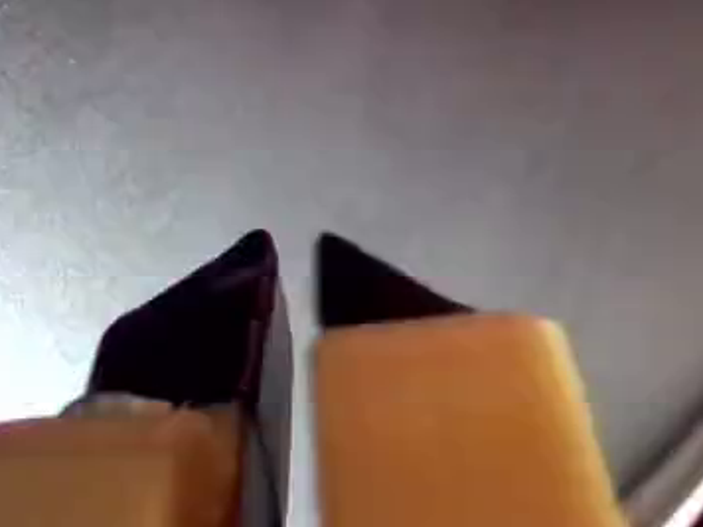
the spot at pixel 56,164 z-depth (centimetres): 22
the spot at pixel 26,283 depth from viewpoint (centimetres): 23
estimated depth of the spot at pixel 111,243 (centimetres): 23
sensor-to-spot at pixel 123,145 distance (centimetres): 23
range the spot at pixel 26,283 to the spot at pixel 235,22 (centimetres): 7
